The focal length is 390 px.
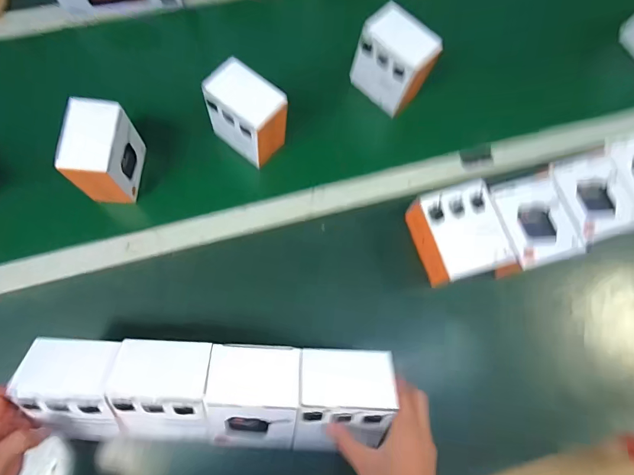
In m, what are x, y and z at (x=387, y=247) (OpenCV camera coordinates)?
(0.106, 0.015, 0.608)

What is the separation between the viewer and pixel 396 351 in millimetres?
599

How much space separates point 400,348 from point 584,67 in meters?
0.759

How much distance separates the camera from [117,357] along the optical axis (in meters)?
0.398

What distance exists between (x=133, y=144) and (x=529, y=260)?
0.563 meters

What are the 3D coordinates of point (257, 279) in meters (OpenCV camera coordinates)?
(-0.091, 0.063, 0.584)

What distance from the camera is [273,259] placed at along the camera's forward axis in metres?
0.589

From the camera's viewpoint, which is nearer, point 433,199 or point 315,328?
point 433,199

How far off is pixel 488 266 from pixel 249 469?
15.97 inches

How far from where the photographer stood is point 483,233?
0.536 metres

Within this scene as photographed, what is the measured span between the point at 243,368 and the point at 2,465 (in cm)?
23.3

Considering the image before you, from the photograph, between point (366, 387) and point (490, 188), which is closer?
point (366, 387)

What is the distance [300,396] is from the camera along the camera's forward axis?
394 mm

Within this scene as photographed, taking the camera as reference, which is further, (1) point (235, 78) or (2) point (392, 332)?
(2) point (392, 332)

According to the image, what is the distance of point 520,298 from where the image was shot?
584mm

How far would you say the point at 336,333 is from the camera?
23.98 inches

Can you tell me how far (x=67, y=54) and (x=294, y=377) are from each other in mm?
711

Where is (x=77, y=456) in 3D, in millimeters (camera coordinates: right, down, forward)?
(-310, 283, 483)

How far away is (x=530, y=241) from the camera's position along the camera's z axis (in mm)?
539

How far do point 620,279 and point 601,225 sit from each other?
0.090m

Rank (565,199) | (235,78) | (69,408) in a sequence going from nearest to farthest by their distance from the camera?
(69,408), (235,78), (565,199)

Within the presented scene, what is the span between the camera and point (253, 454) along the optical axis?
50.5 centimetres

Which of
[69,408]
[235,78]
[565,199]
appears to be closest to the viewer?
[69,408]
